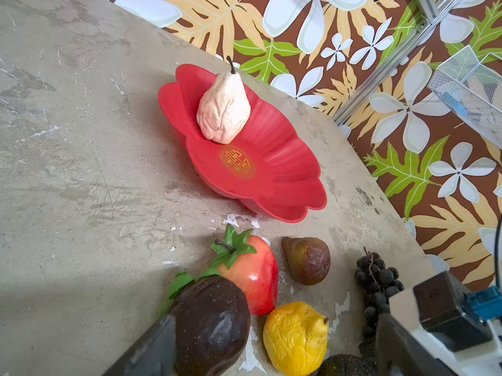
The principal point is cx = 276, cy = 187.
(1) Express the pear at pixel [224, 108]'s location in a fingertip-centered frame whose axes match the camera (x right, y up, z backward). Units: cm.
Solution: (-6.5, 14.3, -22.6)
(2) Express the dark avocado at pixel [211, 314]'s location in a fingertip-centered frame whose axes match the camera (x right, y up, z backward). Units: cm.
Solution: (-3.9, -2.2, -6.2)
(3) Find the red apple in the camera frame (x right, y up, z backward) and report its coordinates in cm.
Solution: (-2.5, -5.9, -20.9)
